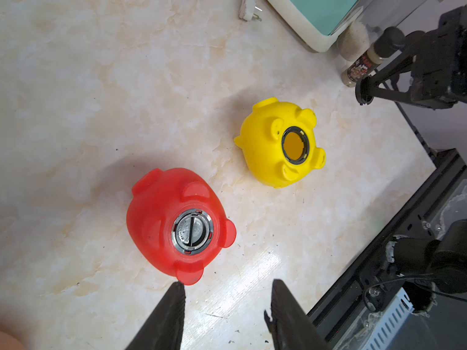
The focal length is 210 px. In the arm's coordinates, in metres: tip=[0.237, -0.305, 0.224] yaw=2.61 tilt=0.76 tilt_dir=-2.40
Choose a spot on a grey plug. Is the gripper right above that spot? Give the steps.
Grey plug: pixel (191, 234)
Going straight down, the gripper lands at: (193, 260)
Error right in the image ≈ -0.003 m
Error up in the image ≈ 0.024 m
Image right, in the arm's axes = (cos(yaw), sin(yaw)) = (cos(2.61), sin(2.61)) = (-0.862, 0.507)
Image up, in the arm's axes = (-sin(yaw), cos(yaw)) = (-0.507, -0.862)
Move = error right × image right + error up × image up = -0.003 × (-0.862, 0.507) + 0.024 × (-0.507, -0.862) = (-0.010, -0.022) m
Goal = tip + move = (0.237, -0.305) + (-0.010, -0.022) = (0.227, -0.327) m
Distance to move = √((-0.010)² + (-0.022)²) = 0.024 m
Lined up (within 0.02 m)? 0.024 ≥ 0.02, so no
